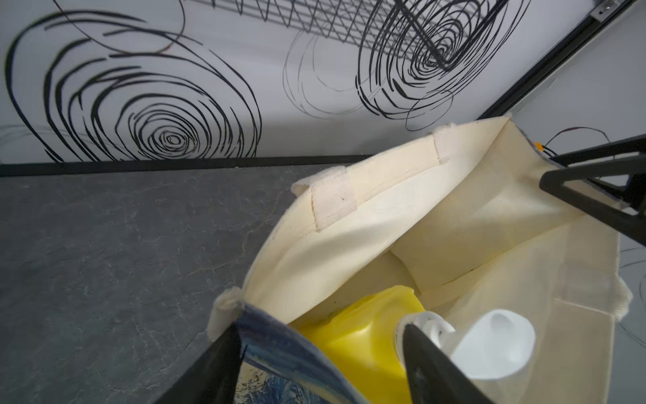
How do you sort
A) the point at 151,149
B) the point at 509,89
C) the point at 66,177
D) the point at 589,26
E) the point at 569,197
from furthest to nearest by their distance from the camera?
the point at 509,89 → the point at 589,26 → the point at 151,149 → the point at 66,177 → the point at 569,197

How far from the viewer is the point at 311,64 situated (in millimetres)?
369

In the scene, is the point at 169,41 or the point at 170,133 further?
the point at 170,133

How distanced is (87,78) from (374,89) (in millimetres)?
441

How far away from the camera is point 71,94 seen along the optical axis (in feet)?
0.973

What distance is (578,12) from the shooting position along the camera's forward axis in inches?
17.38

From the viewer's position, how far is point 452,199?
0.290 metres

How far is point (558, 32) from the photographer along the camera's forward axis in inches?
18.43

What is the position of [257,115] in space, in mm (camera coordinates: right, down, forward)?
(-116, -153, 415)

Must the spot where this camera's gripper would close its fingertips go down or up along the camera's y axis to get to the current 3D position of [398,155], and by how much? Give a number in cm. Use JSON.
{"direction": "up", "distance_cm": 9.2}

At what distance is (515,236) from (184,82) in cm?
47.2

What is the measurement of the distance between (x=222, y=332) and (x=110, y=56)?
14.45 inches

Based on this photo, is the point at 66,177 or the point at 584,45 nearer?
the point at 66,177

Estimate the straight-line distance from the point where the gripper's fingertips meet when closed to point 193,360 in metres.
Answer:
0.275

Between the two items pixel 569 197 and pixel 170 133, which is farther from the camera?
pixel 170 133

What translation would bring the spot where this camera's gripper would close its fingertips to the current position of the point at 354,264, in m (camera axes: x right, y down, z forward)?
(0.028, -0.002, 0.099)

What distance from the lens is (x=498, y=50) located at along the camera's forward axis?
0.461 m

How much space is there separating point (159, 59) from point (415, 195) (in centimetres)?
35.9

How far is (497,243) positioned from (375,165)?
0.654 ft

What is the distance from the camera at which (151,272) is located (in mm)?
307

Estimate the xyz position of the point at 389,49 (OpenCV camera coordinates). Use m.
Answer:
(0.119, -0.250, 0.389)

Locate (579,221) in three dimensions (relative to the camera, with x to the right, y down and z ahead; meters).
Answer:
(0.245, 0.015, 0.214)

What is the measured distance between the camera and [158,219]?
1.120ft

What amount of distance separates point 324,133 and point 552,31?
19.79 inches

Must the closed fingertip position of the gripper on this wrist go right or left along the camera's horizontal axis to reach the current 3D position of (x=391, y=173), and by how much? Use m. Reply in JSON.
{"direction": "right", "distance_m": 0.062}

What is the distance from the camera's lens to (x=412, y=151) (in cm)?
21.2

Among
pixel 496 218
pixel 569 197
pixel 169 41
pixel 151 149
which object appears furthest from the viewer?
pixel 151 149
